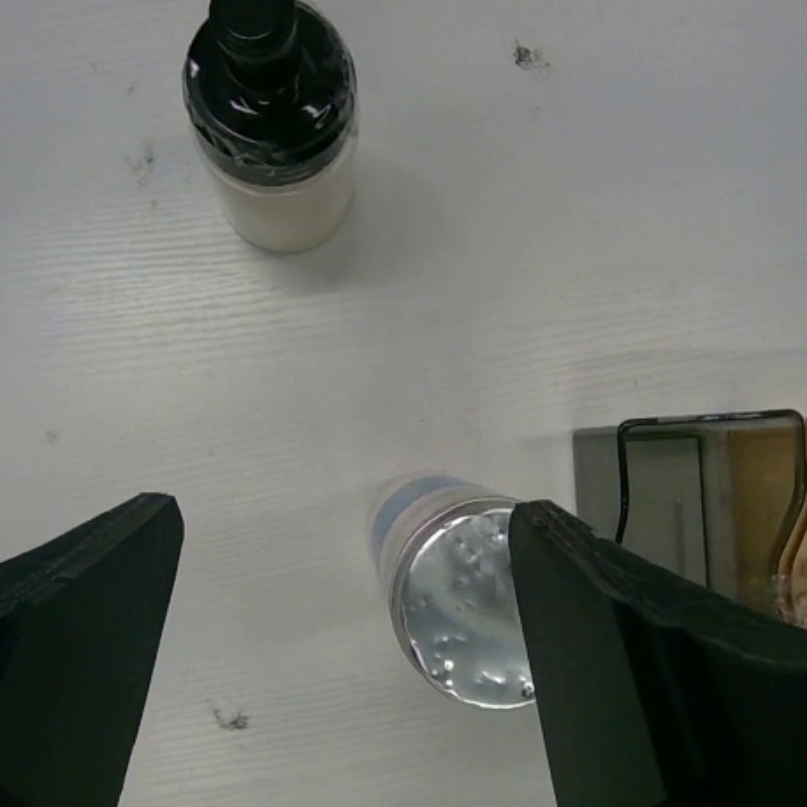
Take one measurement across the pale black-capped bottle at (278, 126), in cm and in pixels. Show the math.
True size ≈ 5.4 cm
Opposite edges: (194, 126), (356, 126)
Size in pixels = 356 - 194 = 162 px
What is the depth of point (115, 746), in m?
0.113
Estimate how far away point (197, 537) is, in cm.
32.6
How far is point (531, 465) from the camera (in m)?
0.336
